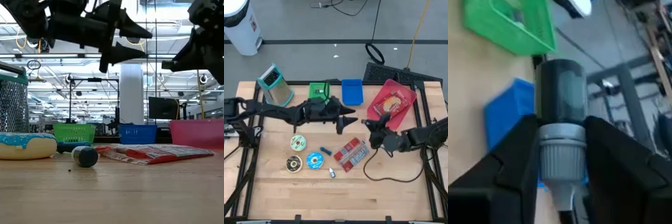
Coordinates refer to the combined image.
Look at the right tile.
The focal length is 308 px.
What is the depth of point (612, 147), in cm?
7.8
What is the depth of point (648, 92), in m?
2.999
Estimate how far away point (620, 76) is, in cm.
271.1
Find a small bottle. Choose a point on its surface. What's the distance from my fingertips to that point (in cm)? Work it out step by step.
Where the fingertips would meet: pixel (560, 126), depth ≈ 10.9 cm
Small bottle: pixel (561, 107), depth ≈ 10.3 cm
Forward = object depth − fingertip depth = 10.3 − 10.9 = -0.6 cm
Right of the fingertips ≈ 0.0 cm
Down from the fingertips ≈ -0.7 cm
Distance = √(forward² + right² + down²) = √((-0.6)² + 0.0² + (-0.7)²) = 0.9 cm
